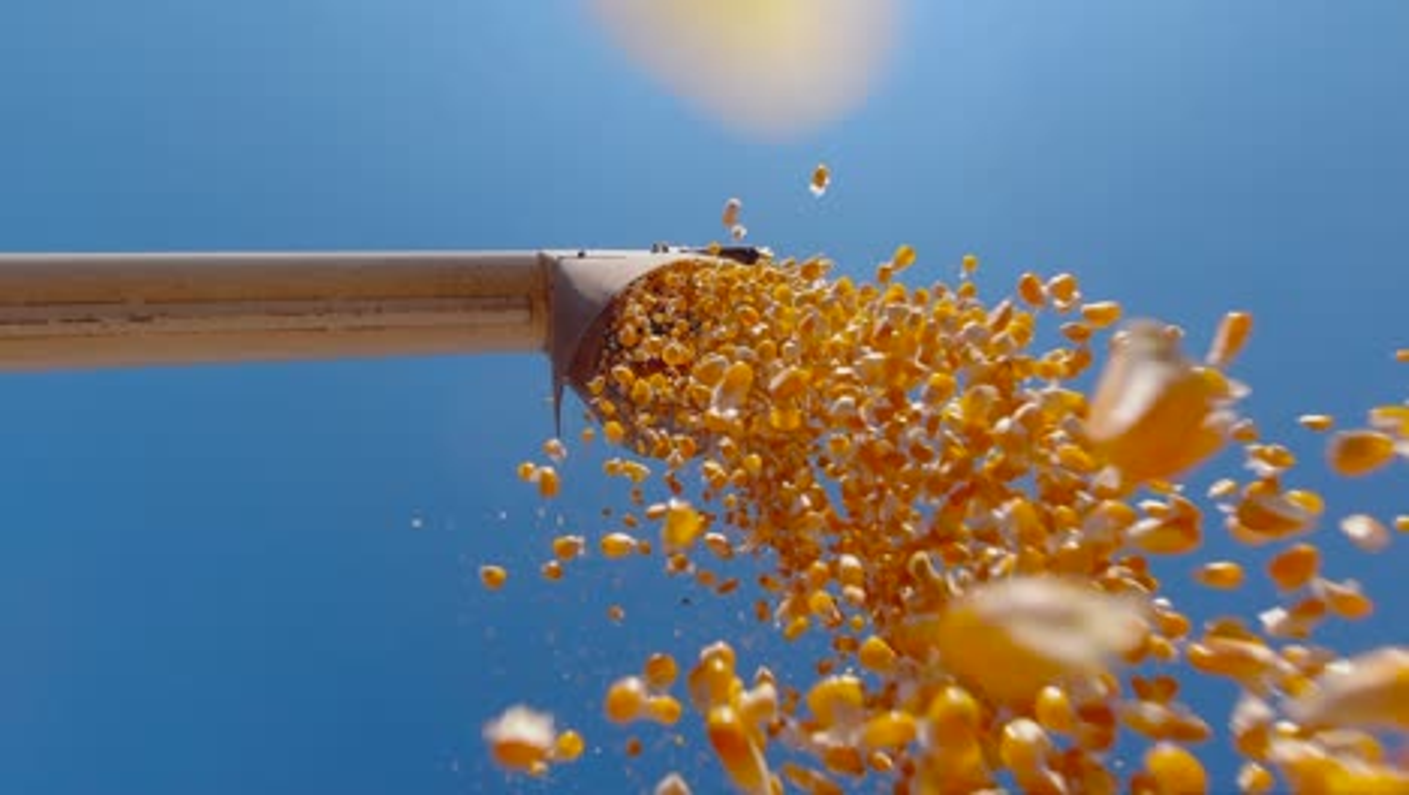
Along its longest axis, the yellow corn kernel @ (1034, 633) measures 1 cm.
